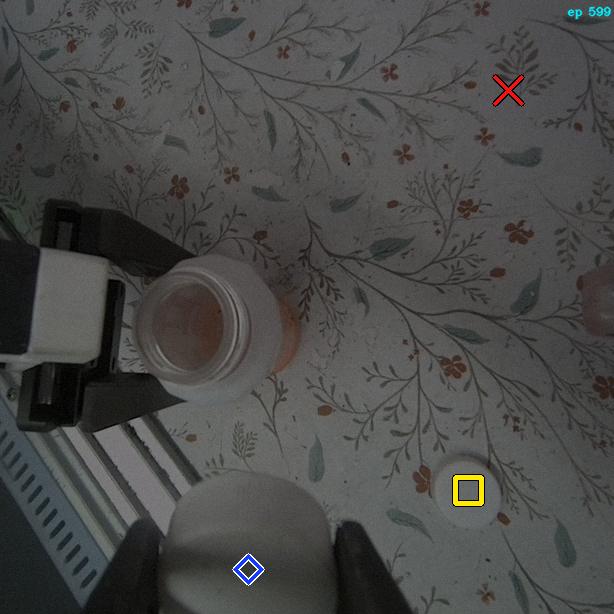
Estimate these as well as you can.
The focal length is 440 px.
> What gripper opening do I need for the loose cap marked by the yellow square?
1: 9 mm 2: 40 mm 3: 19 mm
2
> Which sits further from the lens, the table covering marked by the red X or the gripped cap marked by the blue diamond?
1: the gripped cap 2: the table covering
2
